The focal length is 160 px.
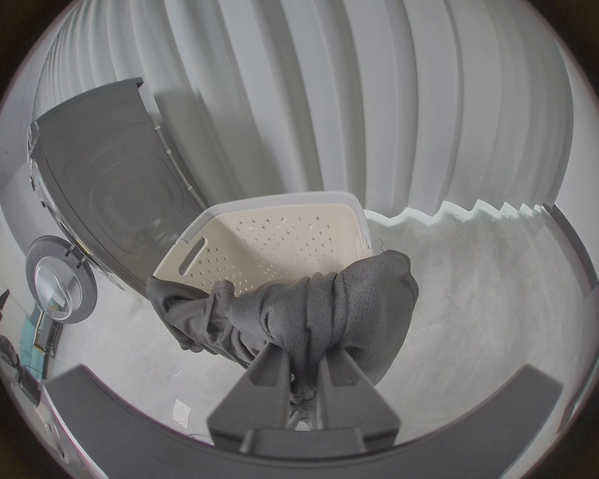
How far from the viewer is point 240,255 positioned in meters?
0.475

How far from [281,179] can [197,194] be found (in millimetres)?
366

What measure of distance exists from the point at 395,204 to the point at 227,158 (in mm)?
713

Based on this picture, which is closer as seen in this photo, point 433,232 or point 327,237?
point 327,237

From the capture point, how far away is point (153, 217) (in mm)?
388

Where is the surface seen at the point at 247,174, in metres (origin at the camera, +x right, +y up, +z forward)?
(-0.219, 0.269, 0.633)

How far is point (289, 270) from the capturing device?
0.516 metres

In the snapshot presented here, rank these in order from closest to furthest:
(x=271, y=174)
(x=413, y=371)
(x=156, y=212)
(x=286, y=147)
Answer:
(x=413, y=371)
(x=156, y=212)
(x=286, y=147)
(x=271, y=174)

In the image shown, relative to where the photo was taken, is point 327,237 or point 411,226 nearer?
point 327,237

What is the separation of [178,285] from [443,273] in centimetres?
76.0

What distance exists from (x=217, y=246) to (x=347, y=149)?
514 mm

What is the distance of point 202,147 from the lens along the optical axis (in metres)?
0.566

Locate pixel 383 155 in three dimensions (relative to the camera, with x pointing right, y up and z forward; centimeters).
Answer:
(30.5, 30.6, 51.2)

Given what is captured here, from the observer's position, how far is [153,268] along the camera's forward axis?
1.249 feet

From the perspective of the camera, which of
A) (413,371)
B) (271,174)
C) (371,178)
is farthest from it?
(271,174)

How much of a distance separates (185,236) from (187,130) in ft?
1.641

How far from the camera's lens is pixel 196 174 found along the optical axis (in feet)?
1.957

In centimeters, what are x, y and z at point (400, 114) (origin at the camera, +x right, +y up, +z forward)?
(31.9, 39.8, 38.3)

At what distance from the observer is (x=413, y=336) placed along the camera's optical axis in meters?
0.357

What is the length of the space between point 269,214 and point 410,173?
58.4cm

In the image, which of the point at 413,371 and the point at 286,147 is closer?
the point at 413,371

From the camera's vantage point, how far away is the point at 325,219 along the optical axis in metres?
0.337

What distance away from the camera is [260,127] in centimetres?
53.5
